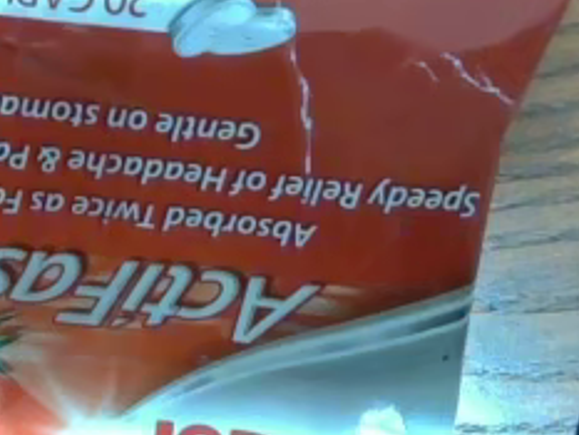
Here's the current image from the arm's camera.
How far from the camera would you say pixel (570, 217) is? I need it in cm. ~13.1 cm
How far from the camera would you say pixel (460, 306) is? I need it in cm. ~9.1 cm
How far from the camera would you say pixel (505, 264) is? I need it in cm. ~13.3 cm
